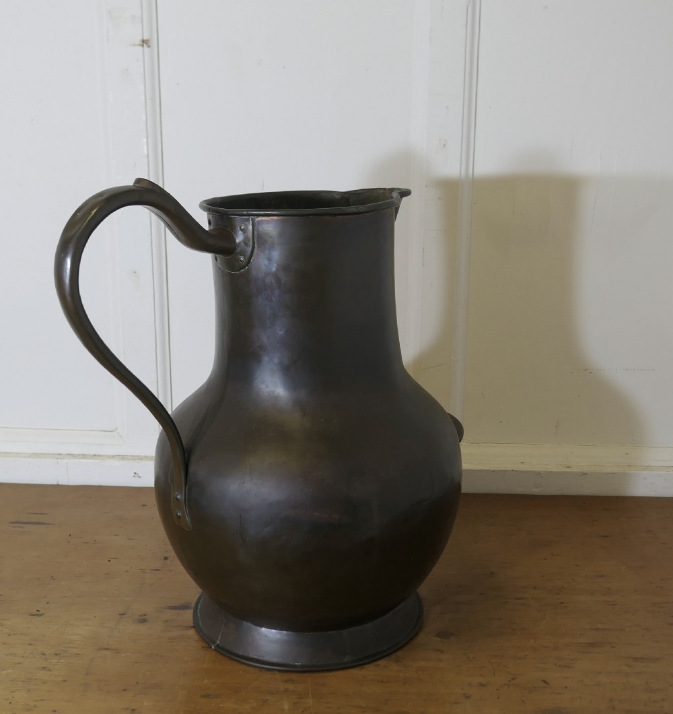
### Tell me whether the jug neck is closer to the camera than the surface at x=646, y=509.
Yes.

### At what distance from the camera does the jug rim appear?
123.0 cm.

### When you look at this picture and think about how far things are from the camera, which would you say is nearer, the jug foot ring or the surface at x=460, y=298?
The jug foot ring.

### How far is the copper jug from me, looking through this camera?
110.7 cm.

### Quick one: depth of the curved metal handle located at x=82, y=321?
104.9 cm.

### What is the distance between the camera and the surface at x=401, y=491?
111.1 cm.

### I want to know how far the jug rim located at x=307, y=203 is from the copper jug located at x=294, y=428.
24.1 cm.

